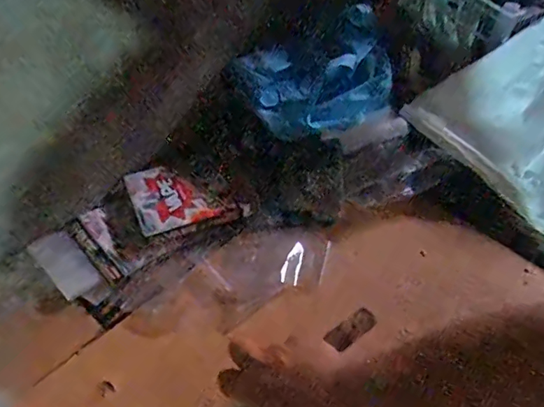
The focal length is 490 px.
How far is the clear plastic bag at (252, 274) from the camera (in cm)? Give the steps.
Edges: (210, 297), (324, 234)
Physical size ≈ 17.8 cm
Size in pixels = √((324 − 210)² + (297 − 234)²) = 130 px
Distance = focal length × physical size ÷ size in pixels = 490 × 17.8 ÷ 130 = 67.1 cm
